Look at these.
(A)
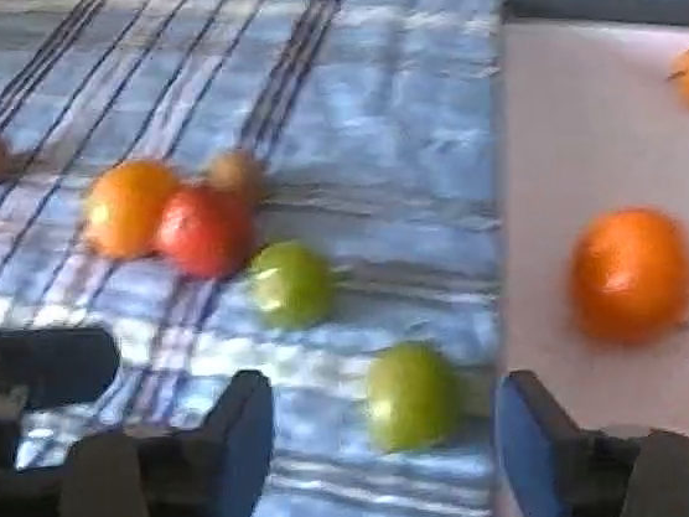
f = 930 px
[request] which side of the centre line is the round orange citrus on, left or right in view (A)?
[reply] right
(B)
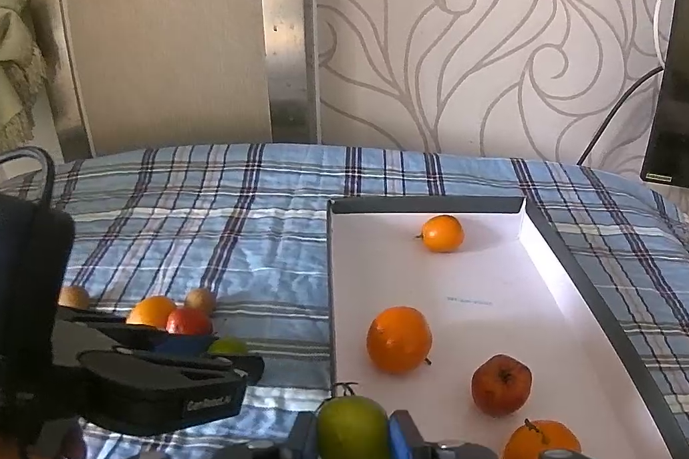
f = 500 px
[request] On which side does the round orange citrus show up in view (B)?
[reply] left
